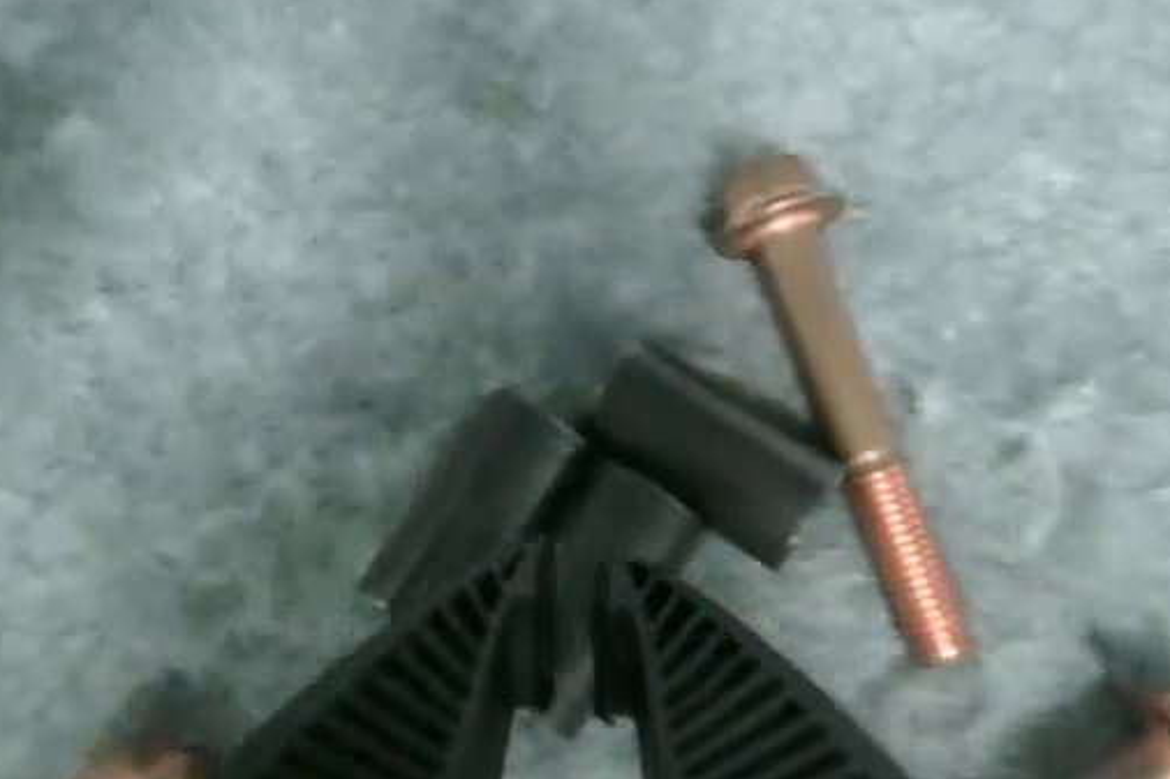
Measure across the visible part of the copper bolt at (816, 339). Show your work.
Real size ≈ 7.3 cm
Edges: (761, 159), (913, 657)
Apparent size = √((913 − 761)² + (657 − 159)²) = 521 px
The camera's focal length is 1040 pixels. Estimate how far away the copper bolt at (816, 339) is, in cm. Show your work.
Depth = focal length × real size / apparent size = 1040 × 7.3 / 521 = 14.6 cm
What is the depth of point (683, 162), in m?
0.17
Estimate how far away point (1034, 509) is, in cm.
14.9
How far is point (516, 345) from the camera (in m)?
0.16
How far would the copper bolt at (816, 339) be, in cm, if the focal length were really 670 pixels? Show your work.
Depth = focal length × real size / apparent size = 670 × 7.3 / 521 = 9.4 cm
